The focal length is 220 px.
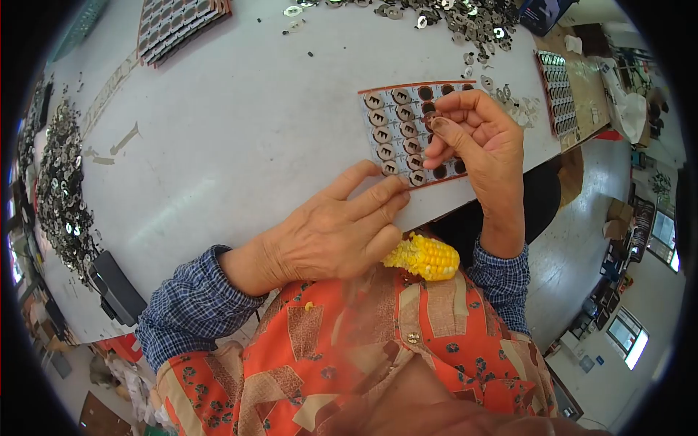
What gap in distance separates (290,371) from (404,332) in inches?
4.51

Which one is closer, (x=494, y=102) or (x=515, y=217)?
(x=494, y=102)

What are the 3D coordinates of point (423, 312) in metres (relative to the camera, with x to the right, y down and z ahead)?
(0.080, 0.103, 0.219)

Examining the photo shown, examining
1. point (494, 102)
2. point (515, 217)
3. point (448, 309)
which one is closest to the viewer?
point (494, 102)

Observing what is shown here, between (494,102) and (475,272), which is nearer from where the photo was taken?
(494,102)

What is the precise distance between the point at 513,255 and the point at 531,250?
1.569 meters

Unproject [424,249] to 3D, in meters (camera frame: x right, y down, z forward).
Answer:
(0.075, 0.032, 0.215)

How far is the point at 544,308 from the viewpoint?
1636 millimetres

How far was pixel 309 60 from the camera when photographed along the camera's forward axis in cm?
18.1

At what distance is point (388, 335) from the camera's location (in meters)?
0.192

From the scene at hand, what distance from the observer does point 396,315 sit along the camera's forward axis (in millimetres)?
212

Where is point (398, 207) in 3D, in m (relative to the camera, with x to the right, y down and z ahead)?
(0.046, -0.010, 0.213)

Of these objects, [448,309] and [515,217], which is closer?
[515,217]

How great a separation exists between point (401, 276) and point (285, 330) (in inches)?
6.00

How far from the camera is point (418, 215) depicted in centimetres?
25.7

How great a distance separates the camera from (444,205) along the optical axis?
10.03 inches

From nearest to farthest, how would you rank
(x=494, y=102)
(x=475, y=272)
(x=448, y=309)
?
(x=494, y=102) → (x=448, y=309) → (x=475, y=272)

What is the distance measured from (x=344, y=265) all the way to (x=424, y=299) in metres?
0.111

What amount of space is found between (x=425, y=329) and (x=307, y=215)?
16.3 cm

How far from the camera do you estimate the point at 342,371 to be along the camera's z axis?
0.156m

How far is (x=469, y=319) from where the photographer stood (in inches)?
7.74

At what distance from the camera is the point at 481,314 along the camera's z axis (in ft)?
0.656

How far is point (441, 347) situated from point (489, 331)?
6.2 cm
